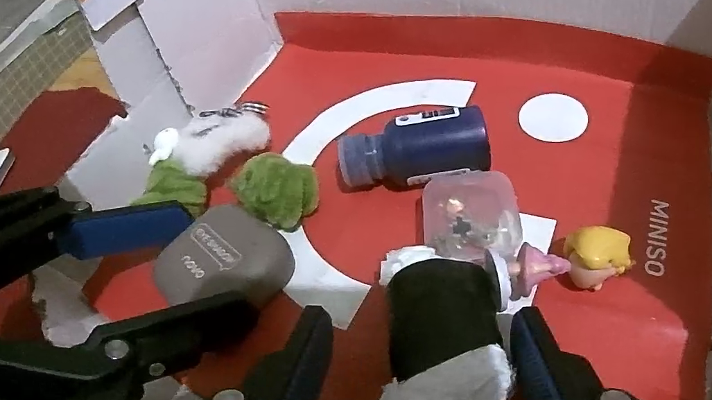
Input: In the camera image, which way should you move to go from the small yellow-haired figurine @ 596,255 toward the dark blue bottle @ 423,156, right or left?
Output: Left.
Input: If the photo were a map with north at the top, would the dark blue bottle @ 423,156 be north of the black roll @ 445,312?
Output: Yes.
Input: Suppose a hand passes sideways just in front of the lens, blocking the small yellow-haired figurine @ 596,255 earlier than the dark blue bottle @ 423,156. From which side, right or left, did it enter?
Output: Right.
